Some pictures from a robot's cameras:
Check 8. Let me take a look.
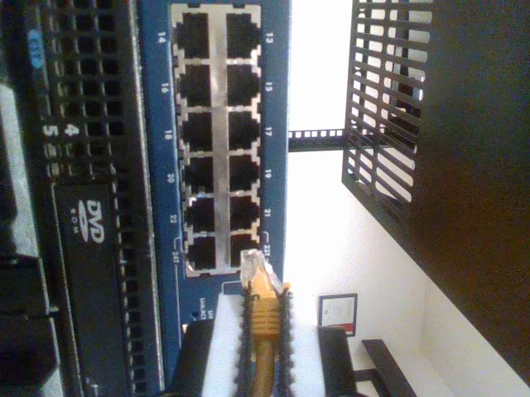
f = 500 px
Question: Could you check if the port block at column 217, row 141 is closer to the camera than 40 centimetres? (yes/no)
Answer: Yes

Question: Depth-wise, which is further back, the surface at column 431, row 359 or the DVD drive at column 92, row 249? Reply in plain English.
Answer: The surface at column 431, row 359 is farther.

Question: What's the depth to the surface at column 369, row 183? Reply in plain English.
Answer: 51.5 centimetres.

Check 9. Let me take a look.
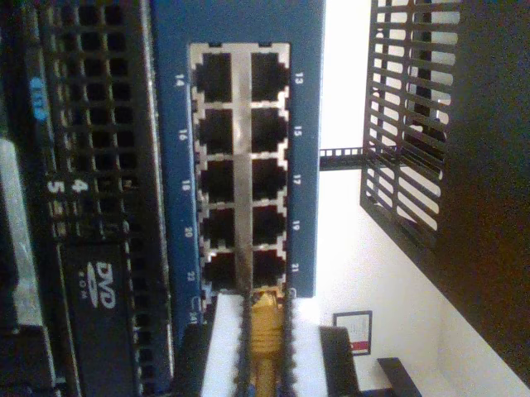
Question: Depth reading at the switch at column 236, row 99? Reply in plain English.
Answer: 13.3 centimetres from the camera.

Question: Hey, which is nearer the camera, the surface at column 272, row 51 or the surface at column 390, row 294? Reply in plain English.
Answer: The nearer one is the surface at column 272, row 51.

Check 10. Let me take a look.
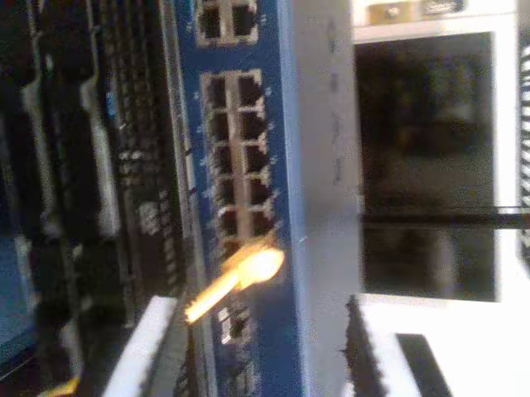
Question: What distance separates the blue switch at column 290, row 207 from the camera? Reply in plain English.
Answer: Roughly 21.0 centimetres.

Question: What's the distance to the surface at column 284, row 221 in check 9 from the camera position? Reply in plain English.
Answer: It's about 14.9 centimetres away.

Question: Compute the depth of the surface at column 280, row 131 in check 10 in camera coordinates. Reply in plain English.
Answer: About 20.4 centimetres.

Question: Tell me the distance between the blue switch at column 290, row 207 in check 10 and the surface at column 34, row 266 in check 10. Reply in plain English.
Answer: 11.9 centimetres

